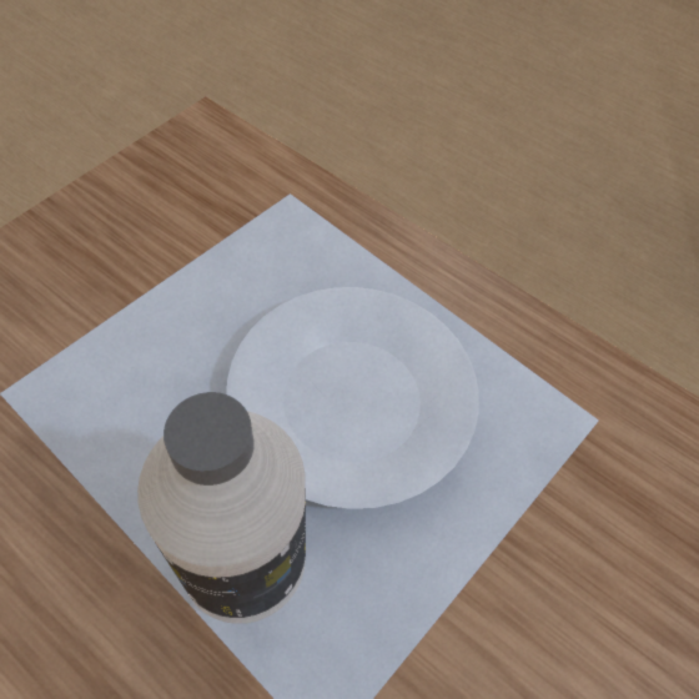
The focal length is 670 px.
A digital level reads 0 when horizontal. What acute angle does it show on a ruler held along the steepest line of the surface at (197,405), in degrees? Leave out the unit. 0
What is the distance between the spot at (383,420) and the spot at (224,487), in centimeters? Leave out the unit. 18.2
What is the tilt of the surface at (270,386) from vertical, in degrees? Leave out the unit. 62
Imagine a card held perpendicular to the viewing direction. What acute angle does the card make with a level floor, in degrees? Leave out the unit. 33
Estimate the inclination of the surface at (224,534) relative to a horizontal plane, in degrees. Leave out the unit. 57
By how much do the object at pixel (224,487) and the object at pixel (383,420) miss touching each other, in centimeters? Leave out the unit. 0.5
